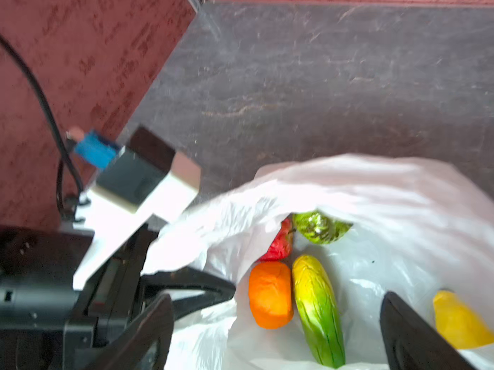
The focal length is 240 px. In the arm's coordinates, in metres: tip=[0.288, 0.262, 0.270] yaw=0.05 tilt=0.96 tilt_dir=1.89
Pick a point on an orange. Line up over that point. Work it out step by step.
Orange: at (271, 274)
Spot straight below the gripper: (344, 302)
Gap right in the picture ≈ -0.082 m
Gap up in the picture ≈ 0.030 m
Picture right, in the arm's axes = (cos(yaw), sin(yaw)) = (cos(0.05), sin(0.05)) = (0.999, 0.050)
Picture up, in the arm's axes = (-sin(yaw), cos(yaw)) = (-0.050, 0.999)
Move = gap right · picture right + gap up · picture up = -0.082 · (0.999, 0.050) + 0.030 · (-0.050, 0.999) = (-0.083, 0.026) m
Goal = tip + move = (0.288, 0.262) + (-0.083, 0.026) = (0.205, 0.288) m
Length of the move = √((-0.083)² + 0.026²) = 0.087 m
Already lined up (within 0.02 m)? 0.087 ≥ 0.02, so no
